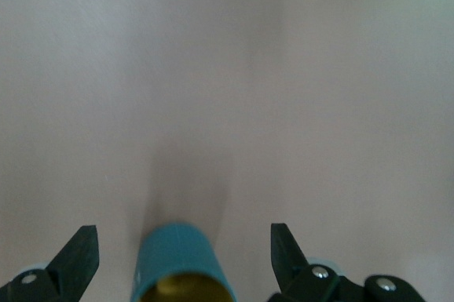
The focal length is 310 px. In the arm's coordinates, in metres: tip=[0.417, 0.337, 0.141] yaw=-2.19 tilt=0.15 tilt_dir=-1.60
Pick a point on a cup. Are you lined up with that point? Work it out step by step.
Cup: pixel (181, 268)
Spot straight below the gripper: (174, 174)
Offset right in the image ≈ 0.001 m
Offset up in the image ≈ -0.051 m
Image right, in the arm's axes = (cos(yaw), sin(yaw)) = (cos(-2.19), sin(-2.19)) = (-0.580, -0.814)
Image up, in the arm's axes = (-sin(yaw), cos(yaw)) = (0.814, -0.580)
Move = offset right · image right + offset up · image up = 0.001 · (-0.580, -0.814) + (-0.051) · (0.814, -0.580) = (-0.042, 0.029) m
New position = tip + move = (0.417, 0.337) + (-0.042, 0.029) = (0.375, 0.366) m
Distance to move = √((-0.042)² + 0.029²) = 0.051 m
Lined up (within 0.02 m)? 0.051 ≥ 0.02, so no
